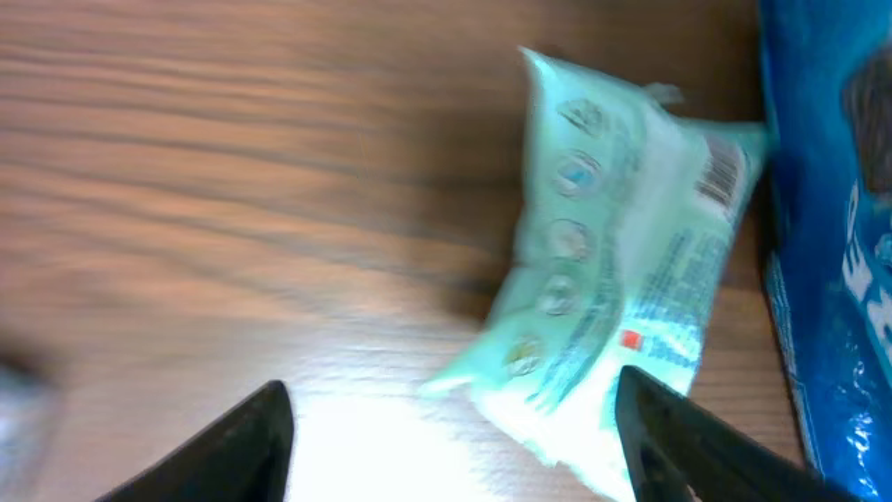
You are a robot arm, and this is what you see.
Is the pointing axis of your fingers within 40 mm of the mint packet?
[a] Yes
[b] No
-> [b]
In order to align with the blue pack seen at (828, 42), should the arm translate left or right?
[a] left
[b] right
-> [b]
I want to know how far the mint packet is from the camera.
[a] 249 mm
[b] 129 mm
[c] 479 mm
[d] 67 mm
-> [b]
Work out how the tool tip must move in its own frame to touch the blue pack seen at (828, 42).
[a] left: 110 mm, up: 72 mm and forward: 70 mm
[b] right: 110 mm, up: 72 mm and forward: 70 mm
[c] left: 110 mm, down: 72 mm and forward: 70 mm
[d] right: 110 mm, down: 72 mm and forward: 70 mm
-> [b]
